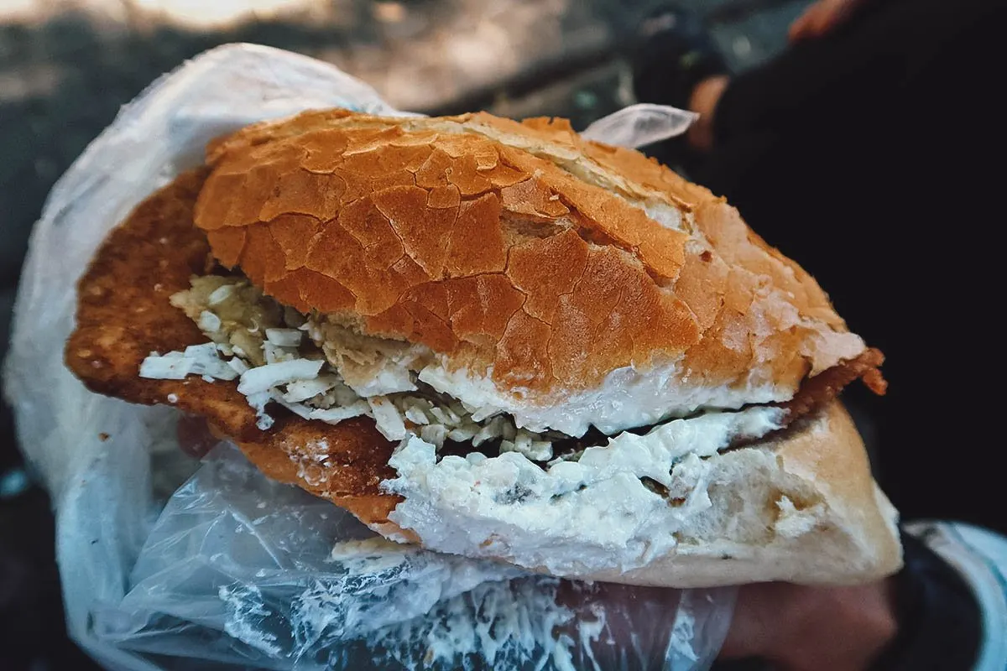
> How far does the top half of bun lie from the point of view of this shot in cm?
~16.4 cm.
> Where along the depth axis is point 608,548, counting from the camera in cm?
~17.6 cm.
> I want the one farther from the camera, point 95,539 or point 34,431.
Point 34,431.
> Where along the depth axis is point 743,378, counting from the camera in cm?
~18.0 cm.
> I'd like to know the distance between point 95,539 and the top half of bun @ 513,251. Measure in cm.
~12.9 cm.
